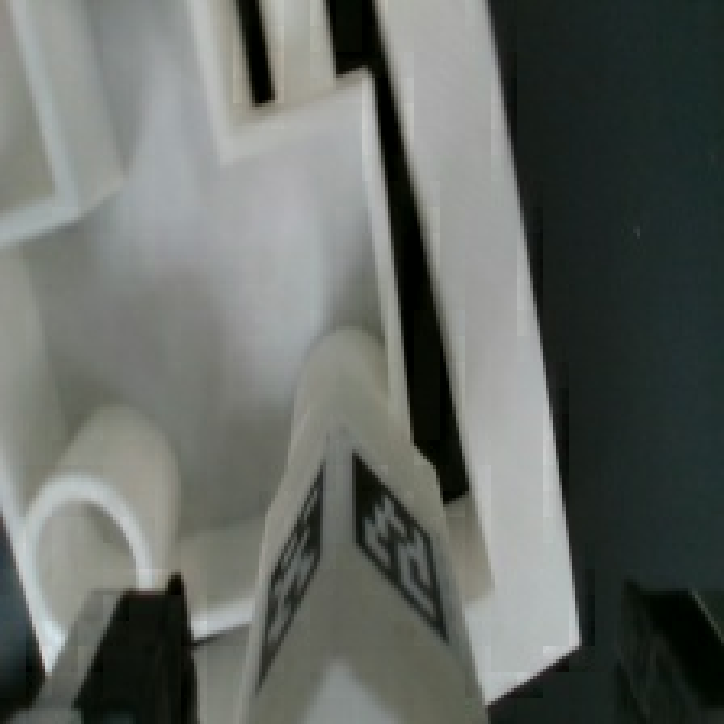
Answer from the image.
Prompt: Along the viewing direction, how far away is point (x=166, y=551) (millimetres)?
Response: 146 millimetres

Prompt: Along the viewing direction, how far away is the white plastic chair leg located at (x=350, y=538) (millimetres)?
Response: 84 millimetres

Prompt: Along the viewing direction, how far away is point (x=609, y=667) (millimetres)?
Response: 181 millimetres

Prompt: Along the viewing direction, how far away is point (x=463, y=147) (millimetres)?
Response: 114 millimetres

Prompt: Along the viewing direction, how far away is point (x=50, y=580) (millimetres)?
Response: 139 millimetres

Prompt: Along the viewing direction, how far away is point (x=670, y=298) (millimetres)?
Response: 155 millimetres

